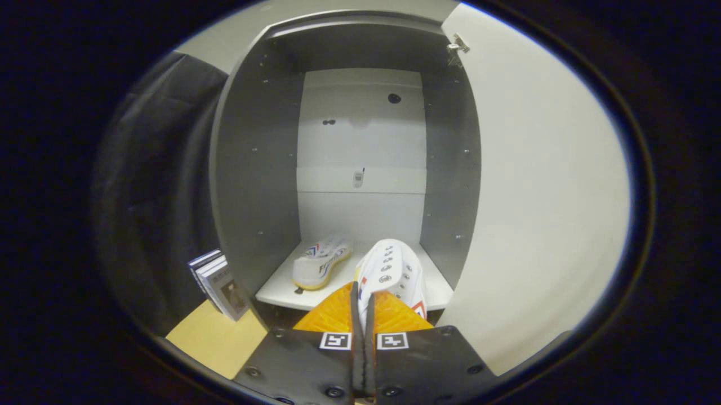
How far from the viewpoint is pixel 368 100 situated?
42.1 centimetres

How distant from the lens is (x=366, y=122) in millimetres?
436

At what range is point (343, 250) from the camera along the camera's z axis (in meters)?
0.371

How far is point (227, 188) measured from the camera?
19.6 centimetres

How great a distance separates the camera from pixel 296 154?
0.444m

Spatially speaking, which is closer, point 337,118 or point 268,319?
point 268,319

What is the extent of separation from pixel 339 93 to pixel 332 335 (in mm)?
565

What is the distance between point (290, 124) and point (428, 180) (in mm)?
381

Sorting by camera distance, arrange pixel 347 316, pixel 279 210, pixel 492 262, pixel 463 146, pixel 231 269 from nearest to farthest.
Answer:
1. pixel 347 316
2. pixel 492 262
3. pixel 231 269
4. pixel 463 146
5. pixel 279 210

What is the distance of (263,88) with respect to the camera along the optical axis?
21.7 cm

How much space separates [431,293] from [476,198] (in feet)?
0.627

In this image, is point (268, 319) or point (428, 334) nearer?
point (428, 334)

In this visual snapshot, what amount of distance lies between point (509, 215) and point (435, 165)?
0.896 feet

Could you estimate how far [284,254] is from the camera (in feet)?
1.256

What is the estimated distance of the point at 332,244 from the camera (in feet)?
1.293

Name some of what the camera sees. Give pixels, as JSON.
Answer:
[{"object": "yellow worktop", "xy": [217, 340]}]

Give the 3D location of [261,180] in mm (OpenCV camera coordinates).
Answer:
(-186, -59, 289)

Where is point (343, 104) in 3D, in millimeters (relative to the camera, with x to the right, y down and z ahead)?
(-61, -330, 423)
